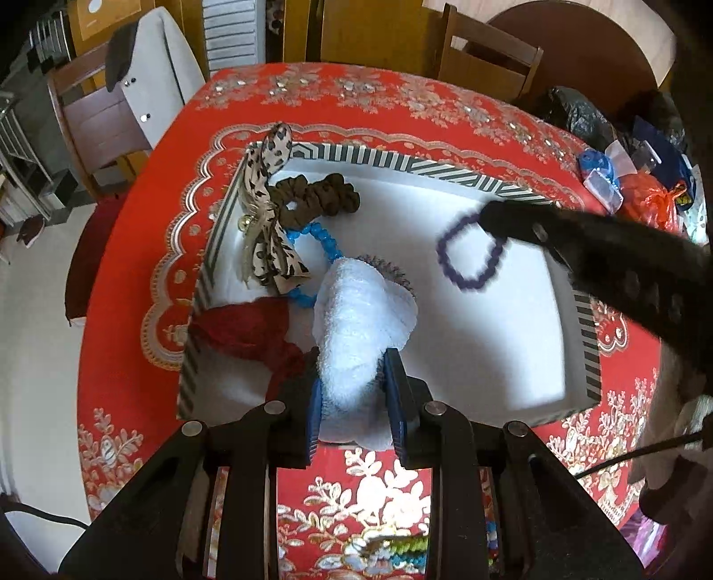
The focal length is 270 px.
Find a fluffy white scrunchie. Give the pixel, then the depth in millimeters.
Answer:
(361, 321), 106 millimeters

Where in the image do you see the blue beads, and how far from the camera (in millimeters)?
(325,242), 209 millimeters

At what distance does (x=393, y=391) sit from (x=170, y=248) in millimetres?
214

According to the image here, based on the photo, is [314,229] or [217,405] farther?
[314,229]

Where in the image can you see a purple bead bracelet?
(473, 254)

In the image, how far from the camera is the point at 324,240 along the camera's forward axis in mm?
209

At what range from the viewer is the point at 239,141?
0.843 feet

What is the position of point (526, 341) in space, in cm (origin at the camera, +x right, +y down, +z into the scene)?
(15.6, 4.4, 20.8)

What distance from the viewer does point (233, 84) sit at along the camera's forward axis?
31.7 cm

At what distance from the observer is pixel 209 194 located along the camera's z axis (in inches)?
8.77

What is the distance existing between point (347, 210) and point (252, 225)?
0.257ft

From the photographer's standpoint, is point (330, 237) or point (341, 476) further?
point (330, 237)

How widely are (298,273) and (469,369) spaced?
0.14 metres

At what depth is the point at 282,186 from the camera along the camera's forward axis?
210 millimetres

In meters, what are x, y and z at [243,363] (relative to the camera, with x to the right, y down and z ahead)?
(-0.073, 0.048, 0.169)

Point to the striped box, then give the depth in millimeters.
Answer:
(584,339), 193 millimeters

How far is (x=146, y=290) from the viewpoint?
0.18 metres

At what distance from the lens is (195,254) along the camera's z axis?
198 mm

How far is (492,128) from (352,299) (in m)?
0.44

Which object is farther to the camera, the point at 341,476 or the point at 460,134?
the point at 460,134

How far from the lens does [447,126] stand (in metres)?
0.33
